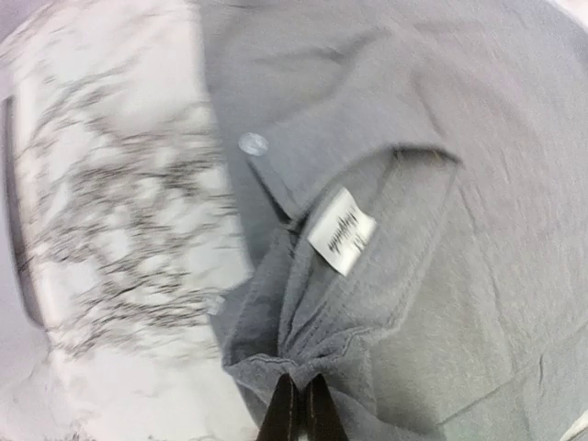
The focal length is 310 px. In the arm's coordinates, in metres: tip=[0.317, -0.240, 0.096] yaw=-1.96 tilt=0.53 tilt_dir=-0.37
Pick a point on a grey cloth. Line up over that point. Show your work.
Grey cloth: pixel (442, 109)
Going straight down, the gripper lands at: (304, 340)
Offset right in the image ≈ 0.097 m
Offset up in the image ≈ 0.140 m
Image right, in the arm's axes = (cos(yaw), sin(yaw)) = (cos(-1.96), sin(-1.96)) = (-0.379, -0.925)
Image up, in the arm's axes = (-sin(yaw), cos(yaw)) = (0.925, -0.379)
Move = offset right × image right + offset up × image up = 0.097 × (-0.379, -0.925) + 0.140 × (0.925, -0.379) = (0.093, -0.143) m
Goal = tip + move = (0.317, -0.240) + (0.093, -0.143) = (0.410, -0.383) m
Length of the move = √(0.093² + (-0.143)²) = 0.171 m
Lined up to begin with (within 0.02 m)? 0.171 ≥ 0.02, so no
